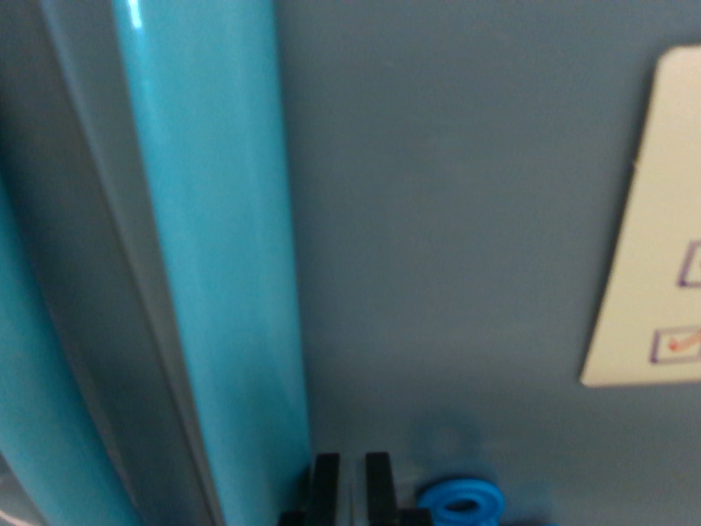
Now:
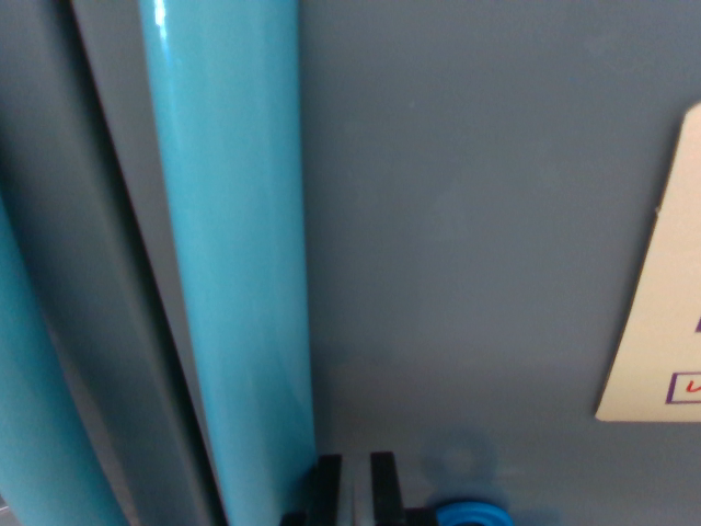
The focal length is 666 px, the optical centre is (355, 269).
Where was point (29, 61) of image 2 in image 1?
out of view
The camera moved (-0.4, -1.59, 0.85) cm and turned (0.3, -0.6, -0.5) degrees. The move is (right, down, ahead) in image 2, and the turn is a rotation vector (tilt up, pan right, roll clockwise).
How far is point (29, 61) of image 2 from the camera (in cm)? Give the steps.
Same point in image 1: out of view, so can't triangulate
Estimated depth: about 11.8 cm
